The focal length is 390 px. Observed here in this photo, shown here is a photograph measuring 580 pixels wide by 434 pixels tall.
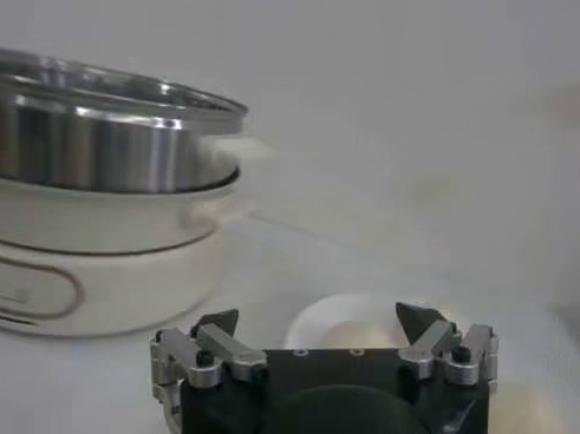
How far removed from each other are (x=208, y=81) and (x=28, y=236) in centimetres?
48.2

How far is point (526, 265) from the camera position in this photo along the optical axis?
63.1 centimetres

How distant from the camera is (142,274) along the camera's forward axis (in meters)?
0.354

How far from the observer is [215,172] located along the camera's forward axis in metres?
0.376

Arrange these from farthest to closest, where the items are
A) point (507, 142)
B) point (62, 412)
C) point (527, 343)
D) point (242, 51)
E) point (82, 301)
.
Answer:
point (242, 51)
point (507, 142)
point (527, 343)
point (82, 301)
point (62, 412)

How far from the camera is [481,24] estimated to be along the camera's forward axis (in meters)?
0.567

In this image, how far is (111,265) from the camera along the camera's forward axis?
335 mm

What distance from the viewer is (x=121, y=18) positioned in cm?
73.2

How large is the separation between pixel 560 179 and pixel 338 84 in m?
0.380

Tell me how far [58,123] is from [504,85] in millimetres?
586

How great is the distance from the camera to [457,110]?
60.4 cm

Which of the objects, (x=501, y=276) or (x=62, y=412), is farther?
(x=501, y=276)

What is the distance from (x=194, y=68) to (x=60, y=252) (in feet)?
1.619

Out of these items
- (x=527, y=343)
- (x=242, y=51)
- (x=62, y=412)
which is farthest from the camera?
(x=242, y=51)

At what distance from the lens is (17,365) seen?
32.1 cm

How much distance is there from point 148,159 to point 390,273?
0.455 metres

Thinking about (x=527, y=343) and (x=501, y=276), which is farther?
(x=501, y=276)

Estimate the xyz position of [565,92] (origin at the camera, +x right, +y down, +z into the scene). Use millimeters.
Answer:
(404, -183, 556)

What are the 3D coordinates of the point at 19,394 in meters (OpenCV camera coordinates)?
(-0.205, 0.135, 0.296)

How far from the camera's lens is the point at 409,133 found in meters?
0.634

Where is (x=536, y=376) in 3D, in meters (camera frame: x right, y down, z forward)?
(0.269, 0.174, 0.408)
